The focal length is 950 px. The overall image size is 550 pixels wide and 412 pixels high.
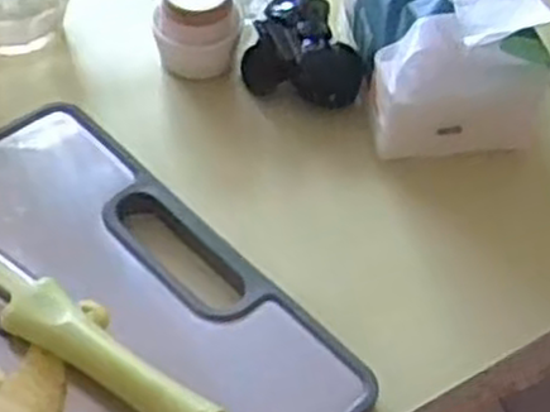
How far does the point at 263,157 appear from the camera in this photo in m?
0.538

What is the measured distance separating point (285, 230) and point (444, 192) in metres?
0.097

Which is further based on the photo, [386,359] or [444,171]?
[444,171]

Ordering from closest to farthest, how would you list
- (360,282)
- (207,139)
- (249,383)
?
(249,383) < (360,282) < (207,139)

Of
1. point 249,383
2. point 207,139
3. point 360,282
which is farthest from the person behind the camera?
point 207,139

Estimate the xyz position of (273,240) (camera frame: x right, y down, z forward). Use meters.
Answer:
(-0.001, 0.018, 0.502)

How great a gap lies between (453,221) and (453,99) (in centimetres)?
6.8

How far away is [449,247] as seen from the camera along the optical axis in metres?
0.512

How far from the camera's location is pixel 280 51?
1.812 feet

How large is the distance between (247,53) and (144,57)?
0.062m

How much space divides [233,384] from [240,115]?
183 mm

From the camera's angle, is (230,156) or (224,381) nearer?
(224,381)

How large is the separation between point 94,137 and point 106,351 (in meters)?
0.146

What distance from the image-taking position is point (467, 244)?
0.513m

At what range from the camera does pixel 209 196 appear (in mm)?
516

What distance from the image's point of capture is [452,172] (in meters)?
0.540

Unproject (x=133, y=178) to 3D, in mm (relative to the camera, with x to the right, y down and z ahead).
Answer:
(-73, -14, 501)

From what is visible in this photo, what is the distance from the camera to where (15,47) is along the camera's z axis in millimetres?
575

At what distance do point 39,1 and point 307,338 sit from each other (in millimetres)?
253

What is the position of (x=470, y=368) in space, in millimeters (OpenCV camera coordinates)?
(96, 79, 459)

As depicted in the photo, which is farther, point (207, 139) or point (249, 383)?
point (207, 139)

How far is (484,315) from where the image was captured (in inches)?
18.94

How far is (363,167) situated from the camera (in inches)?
20.98
